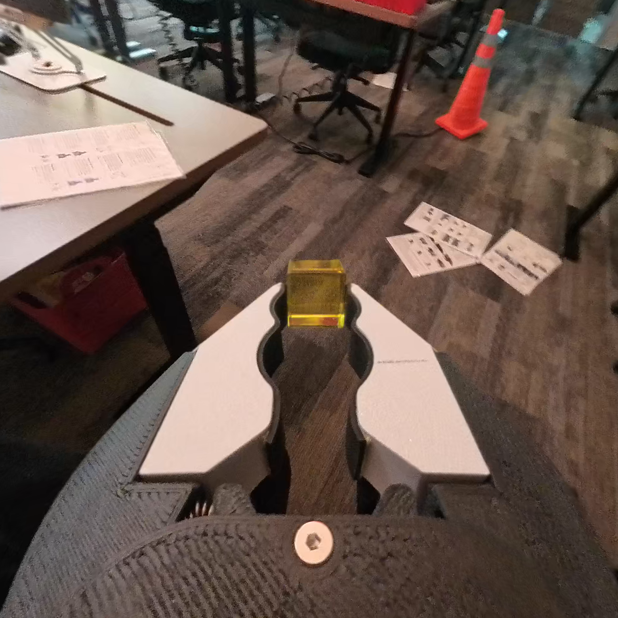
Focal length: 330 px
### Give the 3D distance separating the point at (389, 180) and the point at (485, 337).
118 cm

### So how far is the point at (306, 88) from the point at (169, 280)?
265 cm

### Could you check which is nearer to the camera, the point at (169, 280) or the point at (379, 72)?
the point at (169, 280)

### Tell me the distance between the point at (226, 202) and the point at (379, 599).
185 cm

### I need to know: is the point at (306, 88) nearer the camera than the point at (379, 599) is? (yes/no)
no

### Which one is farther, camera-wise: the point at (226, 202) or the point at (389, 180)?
the point at (389, 180)

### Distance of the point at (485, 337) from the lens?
137 cm

